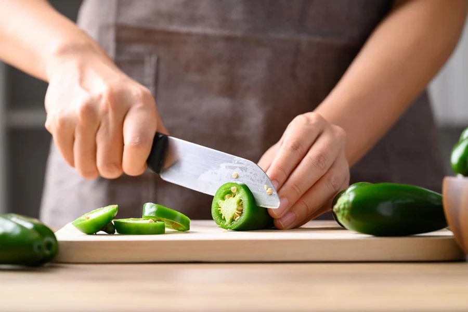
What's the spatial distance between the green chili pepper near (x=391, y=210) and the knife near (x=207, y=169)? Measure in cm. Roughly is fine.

20 centimetres

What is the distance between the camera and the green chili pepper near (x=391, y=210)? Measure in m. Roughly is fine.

0.69 metres

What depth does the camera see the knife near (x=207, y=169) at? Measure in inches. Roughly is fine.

32 inches

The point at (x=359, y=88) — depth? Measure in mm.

899 millimetres

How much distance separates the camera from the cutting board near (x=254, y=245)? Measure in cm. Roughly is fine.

67 centimetres

